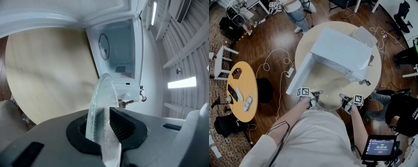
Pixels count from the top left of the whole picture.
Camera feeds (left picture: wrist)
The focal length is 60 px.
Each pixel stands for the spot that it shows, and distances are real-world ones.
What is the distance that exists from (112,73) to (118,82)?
3.39 inches

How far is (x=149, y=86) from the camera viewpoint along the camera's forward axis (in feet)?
8.045

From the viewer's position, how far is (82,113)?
87 millimetres

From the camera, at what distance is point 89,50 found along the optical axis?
285mm

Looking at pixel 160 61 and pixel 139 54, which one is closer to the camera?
pixel 139 54

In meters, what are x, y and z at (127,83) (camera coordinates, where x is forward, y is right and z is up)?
(0.331, 0.130, -0.001)

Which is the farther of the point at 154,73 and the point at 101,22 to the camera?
the point at 154,73

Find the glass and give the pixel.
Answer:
[102, 104]

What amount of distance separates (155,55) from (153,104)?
2.400 metres

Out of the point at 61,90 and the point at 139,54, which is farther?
the point at 139,54

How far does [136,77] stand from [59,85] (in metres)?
0.328

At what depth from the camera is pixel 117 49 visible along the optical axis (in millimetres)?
447

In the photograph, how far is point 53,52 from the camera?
0.438ft

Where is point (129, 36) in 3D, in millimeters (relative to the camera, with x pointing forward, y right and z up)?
(355, 179, 342)

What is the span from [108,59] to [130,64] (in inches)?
7.54

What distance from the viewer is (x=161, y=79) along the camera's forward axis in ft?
7.394

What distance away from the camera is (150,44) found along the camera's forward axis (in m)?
2.446

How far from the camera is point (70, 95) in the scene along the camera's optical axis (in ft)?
0.672
